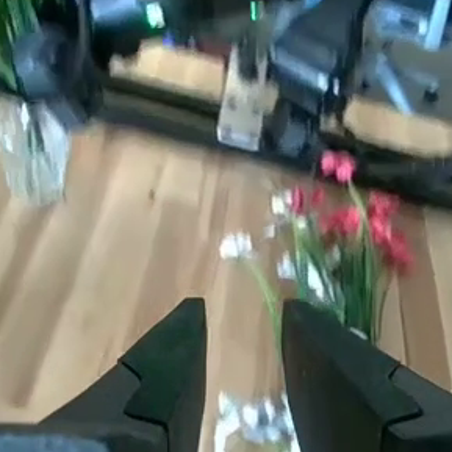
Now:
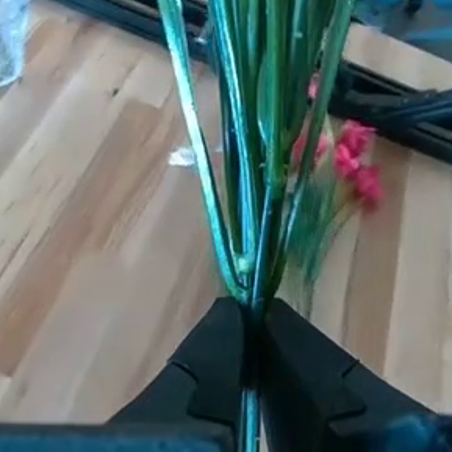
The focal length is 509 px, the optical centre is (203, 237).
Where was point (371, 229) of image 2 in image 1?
[409, 289]
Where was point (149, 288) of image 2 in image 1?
[233, 382]
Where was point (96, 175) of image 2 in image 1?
[157, 279]
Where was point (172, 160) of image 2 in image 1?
[222, 252]
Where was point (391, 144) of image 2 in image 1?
[406, 206]
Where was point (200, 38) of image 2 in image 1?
[219, 130]
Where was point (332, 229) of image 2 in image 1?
[379, 295]
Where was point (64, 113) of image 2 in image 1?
[113, 221]
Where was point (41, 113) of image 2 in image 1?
[92, 225]
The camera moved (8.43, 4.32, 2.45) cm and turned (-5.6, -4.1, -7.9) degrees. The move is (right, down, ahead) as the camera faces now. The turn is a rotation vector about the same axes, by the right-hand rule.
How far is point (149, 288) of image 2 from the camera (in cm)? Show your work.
Match in image 1: (233, 382)
Lens distortion: small
With the camera's turn undone = (233, 382) rotated by (5.6, 4.1, 7.9) degrees = (252, 335)
Parallax in x = 252 - 149 = 103 px
Pixels from centre = 252 - 203 = 49 px
Depth = (focal length * move right - pixels from centre * move ahead) / parallax = (509 * 8.43 - 49 * 2.45) / 103 = (4290.87 - 120.05) / 103 = 4170.82 / 103 = 40.5 cm
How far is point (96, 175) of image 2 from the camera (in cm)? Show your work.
Match in image 1: (157, 279)
Lens distortion: small
With the camera's turn undone = (157, 279) rotated by (5.6, 4.1, 7.9) degrees = (192, 225)
Parallax in x = 192 - 96 = 96 px
Pixels from centre = 192 - 203 = -11 px
Depth = (focal length * move right - pixels from centre * move ahead) / parallax = (509 * 8.43 - (-11) * 2.45) / 96 = (4290.87 - (-26.95)) / 96 = 4317.82 / 96 = 45.0 cm
